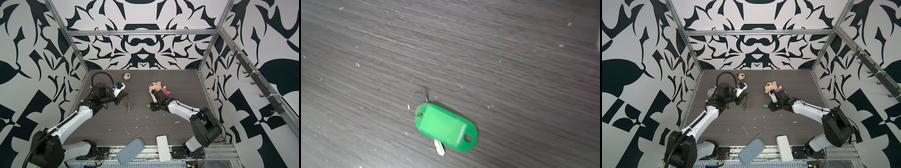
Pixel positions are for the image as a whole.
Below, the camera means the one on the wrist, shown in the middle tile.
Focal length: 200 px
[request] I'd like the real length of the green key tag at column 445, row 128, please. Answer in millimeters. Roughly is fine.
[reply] 50 millimeters
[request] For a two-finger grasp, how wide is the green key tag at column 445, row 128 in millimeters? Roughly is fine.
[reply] 22 millimeters
